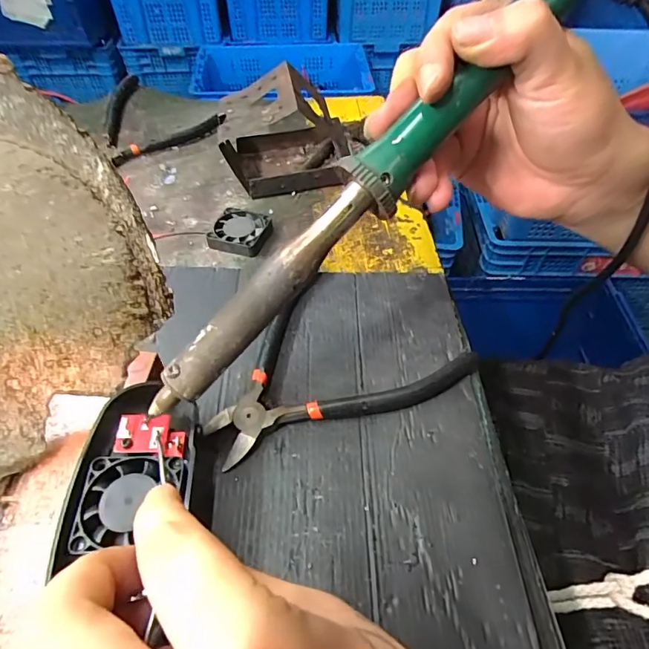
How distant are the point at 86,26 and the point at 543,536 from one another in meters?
1.957

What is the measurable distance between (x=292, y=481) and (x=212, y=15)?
178.8cm

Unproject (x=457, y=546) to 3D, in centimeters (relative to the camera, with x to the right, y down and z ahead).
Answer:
(6.2, 10.3, 21.6)

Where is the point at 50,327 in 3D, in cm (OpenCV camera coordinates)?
(-12.8, 0.2, 21.6)

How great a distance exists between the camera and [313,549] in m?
0.216

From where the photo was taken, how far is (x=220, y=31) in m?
1.614

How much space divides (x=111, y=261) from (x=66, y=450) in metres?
0.096

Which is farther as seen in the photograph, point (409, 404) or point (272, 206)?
point (272, 206)

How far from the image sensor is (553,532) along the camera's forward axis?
0.339 m

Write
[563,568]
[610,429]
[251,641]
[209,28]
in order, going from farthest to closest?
[209,28], [610,429], [563,568], [251,641]

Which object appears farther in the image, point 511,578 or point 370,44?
point 370,44

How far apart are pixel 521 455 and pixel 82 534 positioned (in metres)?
0.323

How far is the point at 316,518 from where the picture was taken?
0.226 meters

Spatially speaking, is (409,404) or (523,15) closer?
(523,15)

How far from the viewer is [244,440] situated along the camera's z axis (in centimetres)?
24.4

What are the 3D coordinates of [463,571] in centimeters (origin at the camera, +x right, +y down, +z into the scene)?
(6.3, 11.2, 21.0)

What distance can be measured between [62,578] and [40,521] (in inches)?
3.70

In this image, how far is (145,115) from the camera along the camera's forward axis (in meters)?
0.472

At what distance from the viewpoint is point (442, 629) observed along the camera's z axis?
0.196 metres

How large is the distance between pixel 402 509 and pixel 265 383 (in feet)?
0.327

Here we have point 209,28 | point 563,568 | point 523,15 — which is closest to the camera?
point 523,15

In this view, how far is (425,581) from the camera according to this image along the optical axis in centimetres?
20.8

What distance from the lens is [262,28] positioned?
1.640 m
